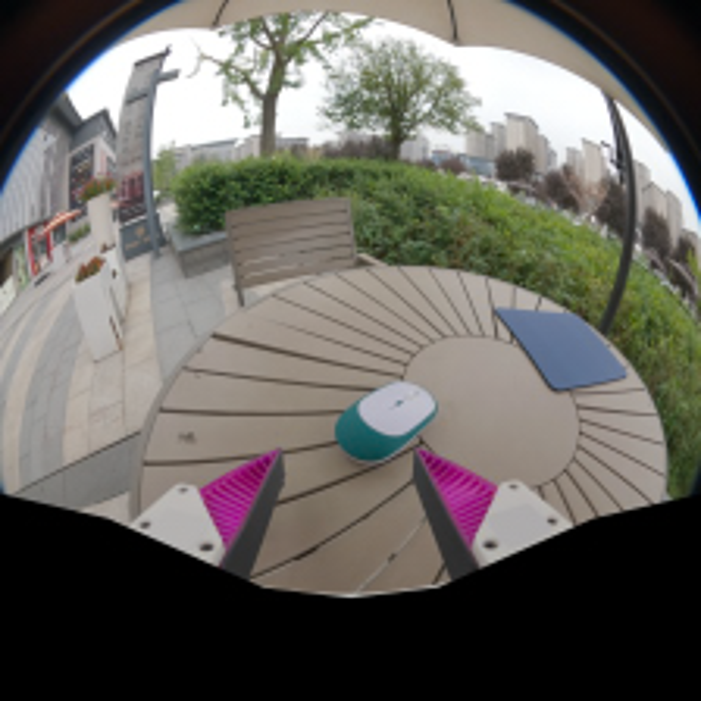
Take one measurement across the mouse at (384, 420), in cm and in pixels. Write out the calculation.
Physical size ≈ 5.4 cm
Edges: (362, 398), (407, 443)
Size in pixels = sqrt((407 - 362)^2 + (443 - 398)^2) = 64 px
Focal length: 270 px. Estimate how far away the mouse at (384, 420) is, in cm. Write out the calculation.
Depth = focal length * physical size / size in pixels = 270 * 5.4 / 64 = 22.8 cm
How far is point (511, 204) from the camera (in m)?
2.159
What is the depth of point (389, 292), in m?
0.471
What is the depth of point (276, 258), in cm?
88.9
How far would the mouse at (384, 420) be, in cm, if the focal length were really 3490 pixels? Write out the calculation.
Depth = focal length * physical size / size in pixels = 3490 * 5.4 / 64 = 294.5 cm
